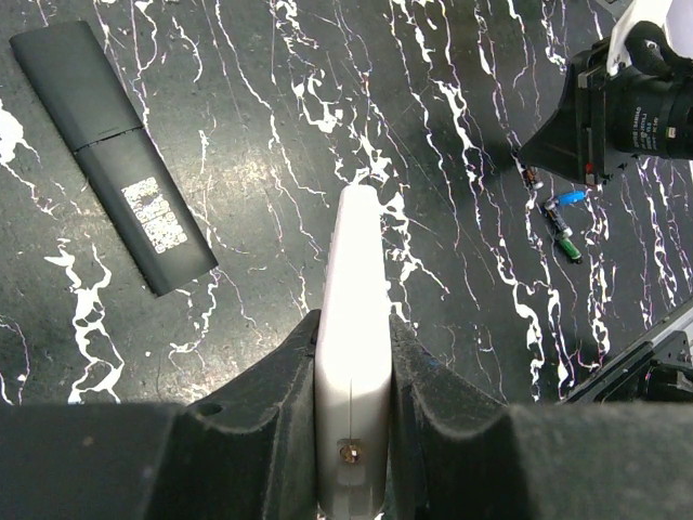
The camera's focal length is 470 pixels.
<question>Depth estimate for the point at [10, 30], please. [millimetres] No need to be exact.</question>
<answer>251 millimetres</answer>
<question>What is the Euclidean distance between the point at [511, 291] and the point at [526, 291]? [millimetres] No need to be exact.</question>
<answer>21 millimetres</answer>
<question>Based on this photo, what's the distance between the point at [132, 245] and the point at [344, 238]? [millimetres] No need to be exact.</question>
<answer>166 millimetres</answer>
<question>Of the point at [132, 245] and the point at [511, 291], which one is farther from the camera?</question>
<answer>the point at [511, 291]</answer>
